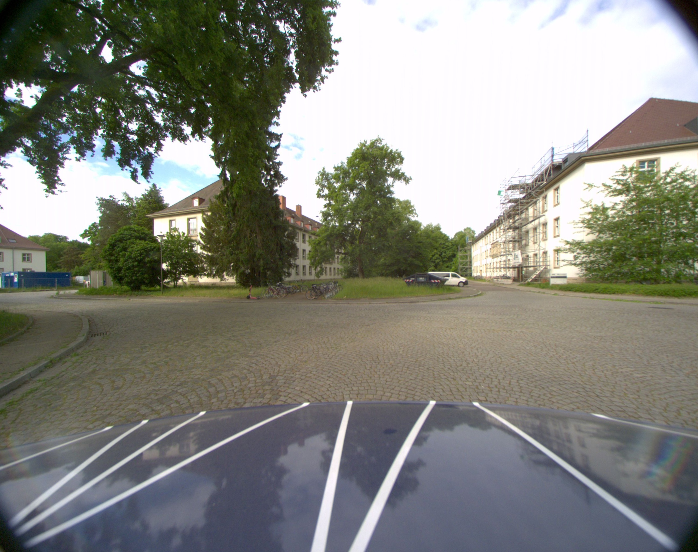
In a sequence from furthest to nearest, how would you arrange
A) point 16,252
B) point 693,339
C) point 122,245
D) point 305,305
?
point 16,252 > point 122,245 > point 305,305 > point 693,339

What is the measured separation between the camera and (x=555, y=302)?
12.9 meters

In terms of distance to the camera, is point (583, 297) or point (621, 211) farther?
point (621, 211)

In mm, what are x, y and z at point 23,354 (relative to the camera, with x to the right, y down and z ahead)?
(-7616, 1757, 5700)

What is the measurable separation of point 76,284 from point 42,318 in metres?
52.2

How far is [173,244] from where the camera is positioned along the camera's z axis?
83.1 feet

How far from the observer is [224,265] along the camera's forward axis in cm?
2214

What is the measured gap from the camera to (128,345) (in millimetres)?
6696

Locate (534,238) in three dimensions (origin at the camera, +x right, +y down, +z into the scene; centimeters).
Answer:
(2533, -550, 3372)

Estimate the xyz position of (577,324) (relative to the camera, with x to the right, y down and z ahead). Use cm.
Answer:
(705, 142, 761)

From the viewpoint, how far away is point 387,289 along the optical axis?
18513mm

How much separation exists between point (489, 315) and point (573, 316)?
2.82m

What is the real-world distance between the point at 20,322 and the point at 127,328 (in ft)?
13.0

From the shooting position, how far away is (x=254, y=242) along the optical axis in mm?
27158

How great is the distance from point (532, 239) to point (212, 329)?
40.8 metres

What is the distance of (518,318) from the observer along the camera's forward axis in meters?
8.53

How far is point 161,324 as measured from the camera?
9.38m

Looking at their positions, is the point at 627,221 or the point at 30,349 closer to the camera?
the point at 30,349

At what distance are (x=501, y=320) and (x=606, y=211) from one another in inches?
805

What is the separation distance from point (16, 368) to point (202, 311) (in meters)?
7.69

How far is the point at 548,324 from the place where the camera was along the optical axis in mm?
7781

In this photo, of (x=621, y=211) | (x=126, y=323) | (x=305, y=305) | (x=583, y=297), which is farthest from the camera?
(x=621, y=211)

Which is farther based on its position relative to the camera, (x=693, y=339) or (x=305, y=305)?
(x=305, y=305)
